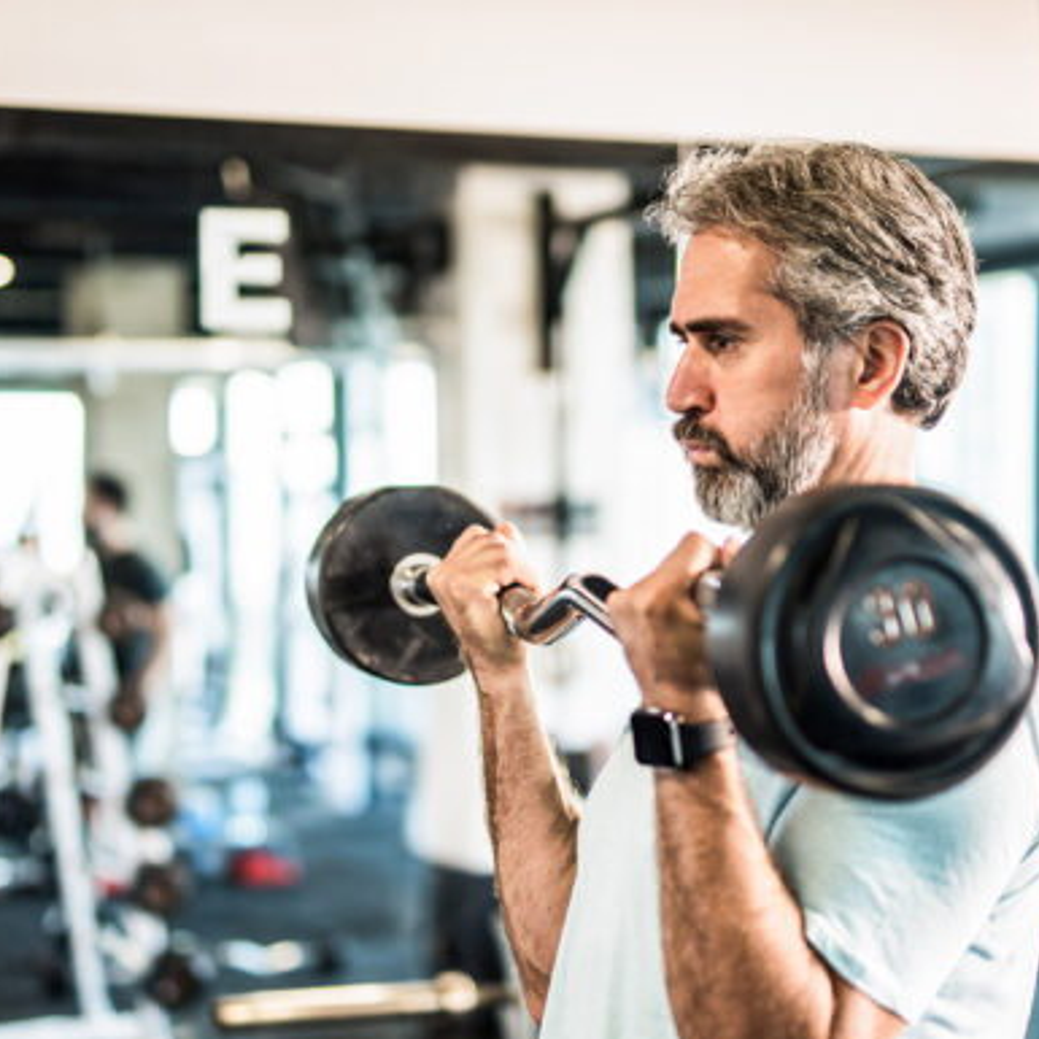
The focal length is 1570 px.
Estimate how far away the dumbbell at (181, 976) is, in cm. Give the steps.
Endpoints: (198, 947), (159, 1007)
Actual size ≈ 18.7 cm
Size in pixels = sqrt((198 - 159)^2 + (1007 - 947)^2) = 72 px
Depth = focal length * actual size / size in pixels = 1570 * 18.7 / 72 = 407.8 cm
